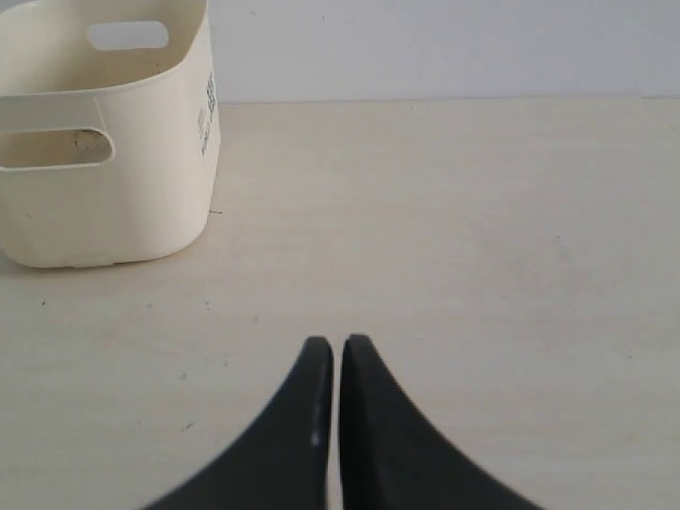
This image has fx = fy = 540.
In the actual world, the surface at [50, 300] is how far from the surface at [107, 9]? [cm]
It comes to 29.2 centimetres.
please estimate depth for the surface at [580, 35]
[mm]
It's 584 millimetres away.
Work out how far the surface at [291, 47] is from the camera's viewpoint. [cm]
Its depth is about 60.1 centimetres.
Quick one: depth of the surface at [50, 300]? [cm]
38.0 centimetres.
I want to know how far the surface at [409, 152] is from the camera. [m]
The depth is 0.531 metres.
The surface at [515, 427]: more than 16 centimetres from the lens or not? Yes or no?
yes
